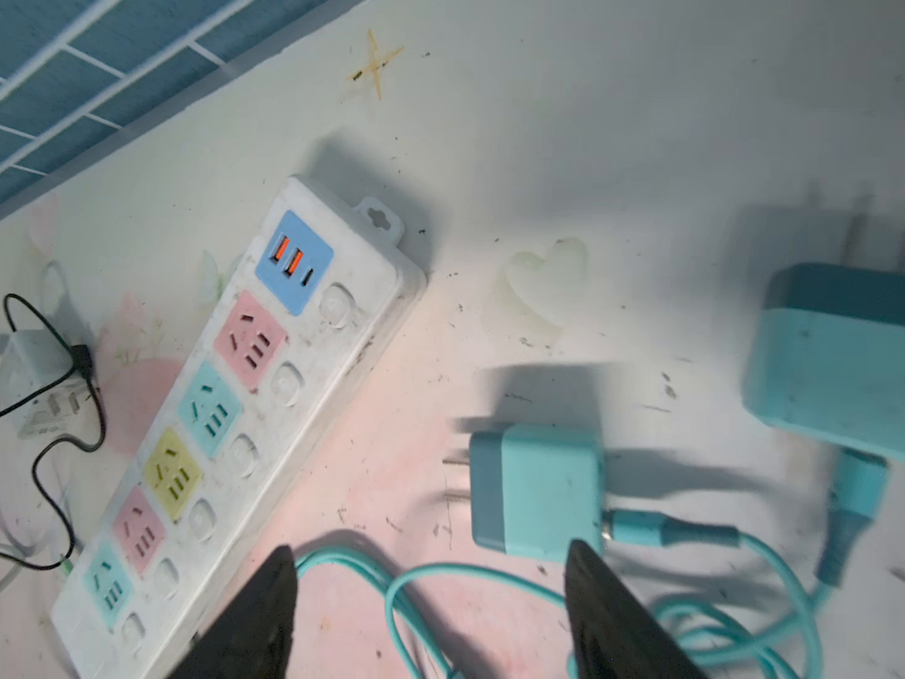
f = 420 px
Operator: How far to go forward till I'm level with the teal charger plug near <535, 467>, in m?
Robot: 0.05 meters or so.
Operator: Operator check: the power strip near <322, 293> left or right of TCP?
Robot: Easy: left.
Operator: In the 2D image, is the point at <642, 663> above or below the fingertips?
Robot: In the 2D image, the point at <642, 663> is below the fingertips.
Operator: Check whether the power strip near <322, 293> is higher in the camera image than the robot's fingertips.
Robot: Yes.
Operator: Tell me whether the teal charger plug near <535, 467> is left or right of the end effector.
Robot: Right.
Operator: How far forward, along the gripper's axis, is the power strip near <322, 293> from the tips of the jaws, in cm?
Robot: Approx. 10 centimeters.
